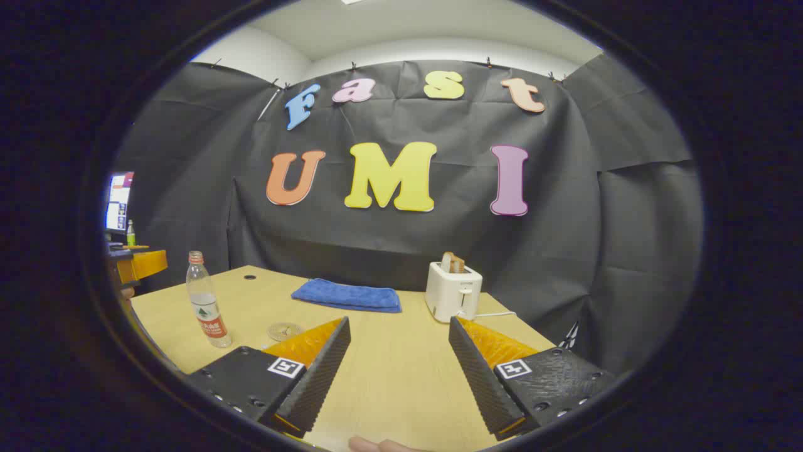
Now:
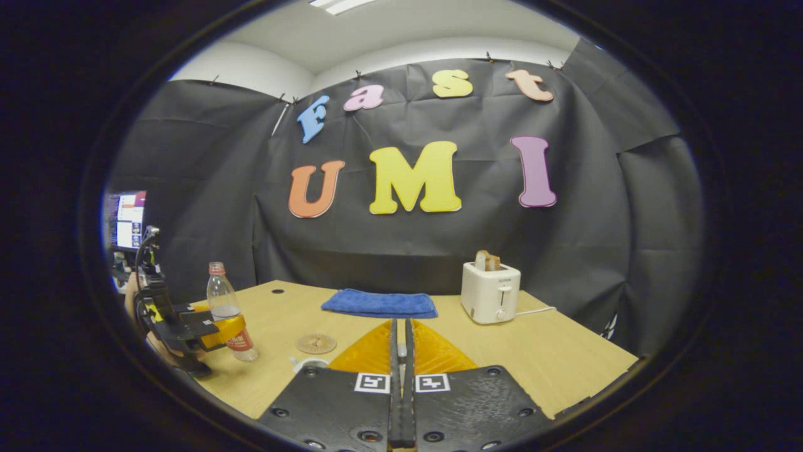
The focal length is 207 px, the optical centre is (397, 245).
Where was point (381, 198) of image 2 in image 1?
[356, 192]
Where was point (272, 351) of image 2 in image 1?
[245, 338]
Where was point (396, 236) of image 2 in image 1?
[368, 231]
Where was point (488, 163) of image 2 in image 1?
[465, 168]
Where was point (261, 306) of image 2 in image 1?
[234, 292]
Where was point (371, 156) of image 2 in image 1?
[352, 149]
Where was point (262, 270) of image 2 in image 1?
[235, 254]
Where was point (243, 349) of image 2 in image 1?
[218, 336]
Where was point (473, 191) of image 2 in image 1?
[447, 194]
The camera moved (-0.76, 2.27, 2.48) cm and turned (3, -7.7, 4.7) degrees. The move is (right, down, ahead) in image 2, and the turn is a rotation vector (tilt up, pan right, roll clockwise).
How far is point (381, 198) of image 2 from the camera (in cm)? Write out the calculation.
Match in image 1: (356, 192)
Lens distortion: too large to triangulate
Estimated depth: about 79.3 cm
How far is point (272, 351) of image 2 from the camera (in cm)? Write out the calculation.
Match in image 1: (245, 338)
Lens distortion: too large to triangulate
Estimated depth: about 33.3 cm
